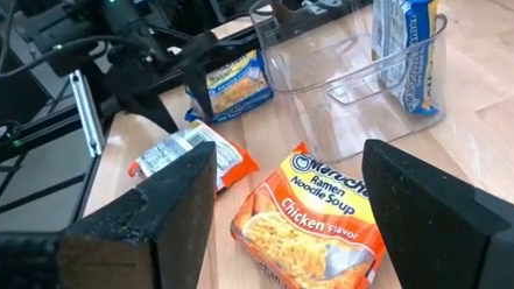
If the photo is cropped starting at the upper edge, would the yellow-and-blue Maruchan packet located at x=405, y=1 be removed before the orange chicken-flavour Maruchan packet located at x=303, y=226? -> yes
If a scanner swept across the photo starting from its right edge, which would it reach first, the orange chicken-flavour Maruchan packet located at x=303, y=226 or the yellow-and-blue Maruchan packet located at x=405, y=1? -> the yellow-and-blue Maruchan packet
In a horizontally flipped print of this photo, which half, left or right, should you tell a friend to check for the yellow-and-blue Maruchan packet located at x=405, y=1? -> left
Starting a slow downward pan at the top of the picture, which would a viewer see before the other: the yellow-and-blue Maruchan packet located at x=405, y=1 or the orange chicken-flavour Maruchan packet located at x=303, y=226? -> the yellow-and-blue Maruchan packet
